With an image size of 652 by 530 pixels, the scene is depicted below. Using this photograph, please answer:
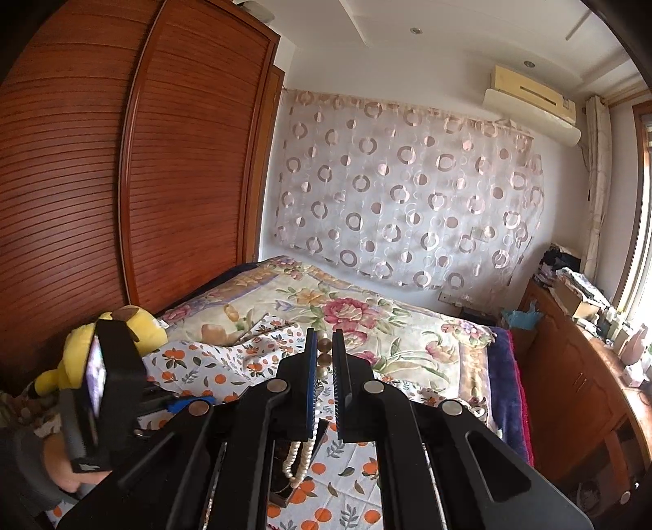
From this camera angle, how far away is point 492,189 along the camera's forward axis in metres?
1.522

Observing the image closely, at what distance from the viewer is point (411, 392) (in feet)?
2.469

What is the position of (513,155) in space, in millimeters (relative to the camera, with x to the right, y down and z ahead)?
(1447, -923, 1356)

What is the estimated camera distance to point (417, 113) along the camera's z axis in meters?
1.568

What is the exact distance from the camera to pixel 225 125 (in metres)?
0.939

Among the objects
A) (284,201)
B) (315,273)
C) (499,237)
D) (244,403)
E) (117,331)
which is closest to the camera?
(244,403)

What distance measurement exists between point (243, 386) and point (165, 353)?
179mm

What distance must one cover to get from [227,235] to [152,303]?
53.8cm

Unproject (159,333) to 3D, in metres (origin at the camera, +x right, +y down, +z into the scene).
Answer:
(-0.464, 0.164, 0.580)

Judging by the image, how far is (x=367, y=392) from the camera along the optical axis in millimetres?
75

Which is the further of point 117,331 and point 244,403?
point 117,331

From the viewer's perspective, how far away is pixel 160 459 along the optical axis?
0.043 m

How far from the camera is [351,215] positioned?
6.704 ft

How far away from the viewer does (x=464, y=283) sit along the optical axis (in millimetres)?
1827

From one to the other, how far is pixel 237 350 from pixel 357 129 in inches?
72.64

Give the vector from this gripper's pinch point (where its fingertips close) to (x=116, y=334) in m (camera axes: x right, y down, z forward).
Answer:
(-0.154, 0.007, 0.004)

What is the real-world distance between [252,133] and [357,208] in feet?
3.654

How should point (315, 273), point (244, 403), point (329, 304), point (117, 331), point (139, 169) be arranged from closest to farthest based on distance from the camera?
1. point (244, 403)
2. point (117, 331)
3. point (139, 169)
4. point (329, 304)
5. point (315, 273)

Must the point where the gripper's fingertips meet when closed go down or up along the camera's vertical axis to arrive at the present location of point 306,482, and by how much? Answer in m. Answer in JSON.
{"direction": "down", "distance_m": 0.237}

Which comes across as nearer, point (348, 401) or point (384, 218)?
point (348, 401)

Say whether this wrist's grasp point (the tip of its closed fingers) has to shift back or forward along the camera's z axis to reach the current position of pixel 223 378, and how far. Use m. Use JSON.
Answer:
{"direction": "forward", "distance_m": 0.261}

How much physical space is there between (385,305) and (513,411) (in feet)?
2.734

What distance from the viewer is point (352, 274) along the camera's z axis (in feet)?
7.227

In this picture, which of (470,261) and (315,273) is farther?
(470,261)

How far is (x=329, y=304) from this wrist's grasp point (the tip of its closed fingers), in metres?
1.110

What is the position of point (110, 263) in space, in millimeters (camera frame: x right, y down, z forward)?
(-780, -41, 664)

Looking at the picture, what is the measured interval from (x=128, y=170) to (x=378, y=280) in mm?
1943
